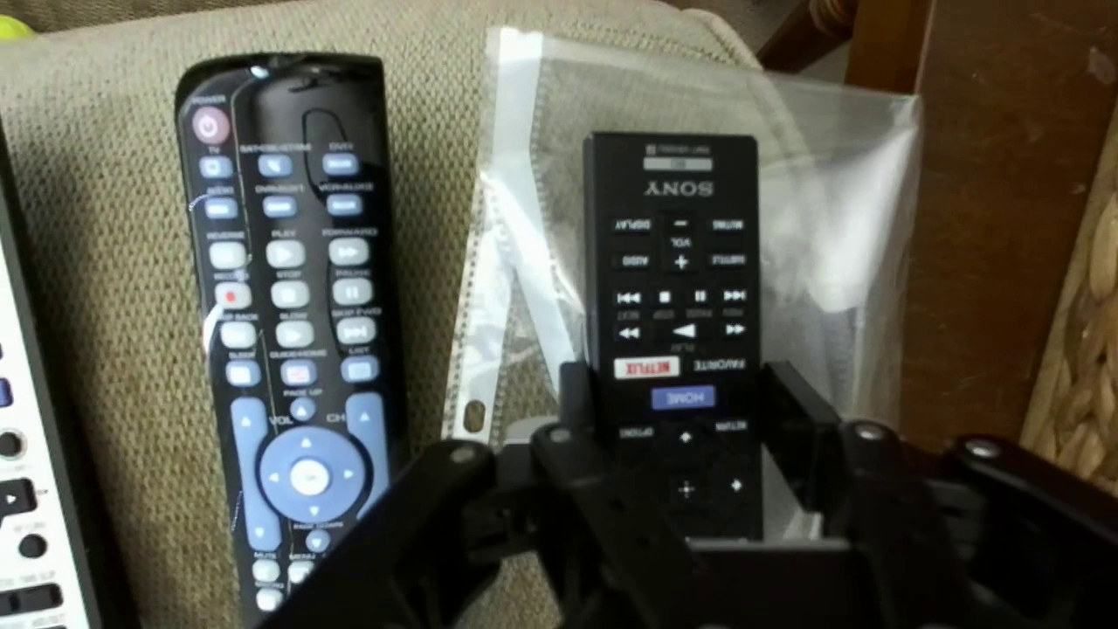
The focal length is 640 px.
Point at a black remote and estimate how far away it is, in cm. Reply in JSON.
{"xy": [281, 112], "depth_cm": 14.7}
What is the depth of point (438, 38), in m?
0.211
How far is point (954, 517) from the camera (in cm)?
11.4
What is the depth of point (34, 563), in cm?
16.8
